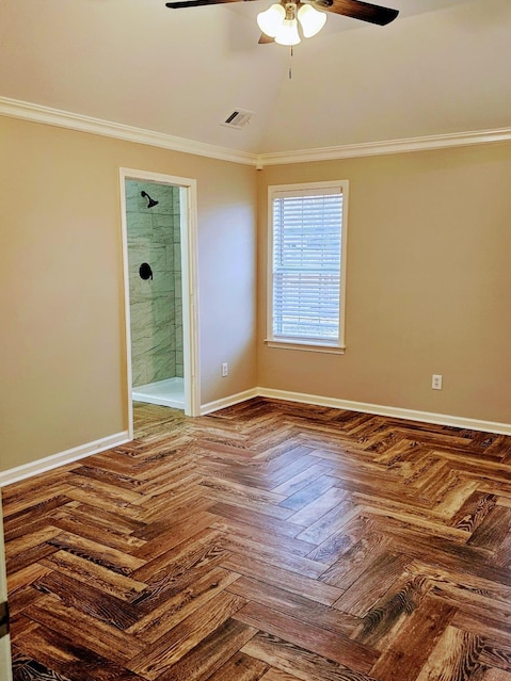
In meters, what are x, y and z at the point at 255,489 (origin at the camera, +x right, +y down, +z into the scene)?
(0.00, 0.98, 3.63)

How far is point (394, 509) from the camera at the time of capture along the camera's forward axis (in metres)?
3.35

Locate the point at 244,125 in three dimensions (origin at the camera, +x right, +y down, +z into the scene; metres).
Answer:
(-0.09, -1.92, 5.03)

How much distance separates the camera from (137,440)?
15.1ft

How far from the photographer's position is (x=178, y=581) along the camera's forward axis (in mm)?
2584

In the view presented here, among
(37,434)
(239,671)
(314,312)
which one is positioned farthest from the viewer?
(314,312)

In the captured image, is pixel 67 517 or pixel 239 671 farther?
pixel 67 517

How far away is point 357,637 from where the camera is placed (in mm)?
2203

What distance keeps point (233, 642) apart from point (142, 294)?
4.74 m

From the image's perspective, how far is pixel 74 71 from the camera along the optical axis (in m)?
3.60

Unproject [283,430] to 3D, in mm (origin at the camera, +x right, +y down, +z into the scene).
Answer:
(245, 793, 4898)

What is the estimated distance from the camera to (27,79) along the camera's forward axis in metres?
3.46

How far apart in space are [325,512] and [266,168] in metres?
3.76

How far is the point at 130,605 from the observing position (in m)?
2.40

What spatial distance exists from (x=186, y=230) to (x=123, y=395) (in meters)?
1.60

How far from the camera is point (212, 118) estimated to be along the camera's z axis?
15.5 ft

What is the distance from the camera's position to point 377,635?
2.22 metres

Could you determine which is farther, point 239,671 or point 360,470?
point 360,470

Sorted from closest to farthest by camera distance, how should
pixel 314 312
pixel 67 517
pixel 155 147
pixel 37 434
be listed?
pixel 67 517 < pixel 37 434 < pixel 155 147 < pixel 314 312

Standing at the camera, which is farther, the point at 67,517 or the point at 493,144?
the point at 493,144

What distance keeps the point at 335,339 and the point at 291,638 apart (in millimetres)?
3672

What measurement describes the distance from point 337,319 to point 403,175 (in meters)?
1.46

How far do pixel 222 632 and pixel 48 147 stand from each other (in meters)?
3.23
